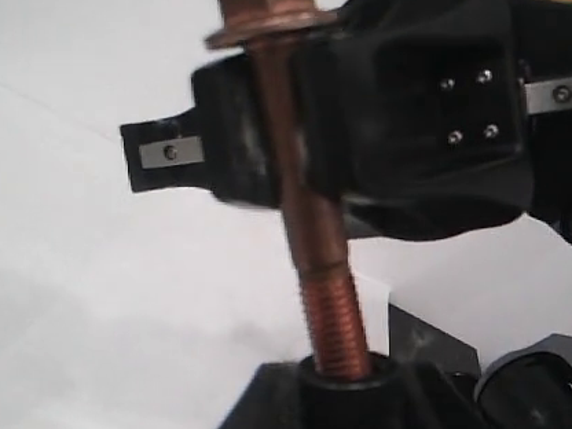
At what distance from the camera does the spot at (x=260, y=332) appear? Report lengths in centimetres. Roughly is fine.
Maybe 62 cm.
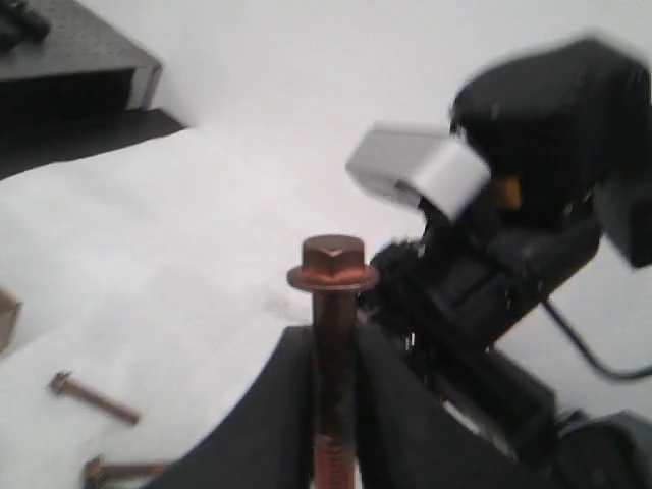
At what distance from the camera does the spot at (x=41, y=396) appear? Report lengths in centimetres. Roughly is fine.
Maybe 41 cm.
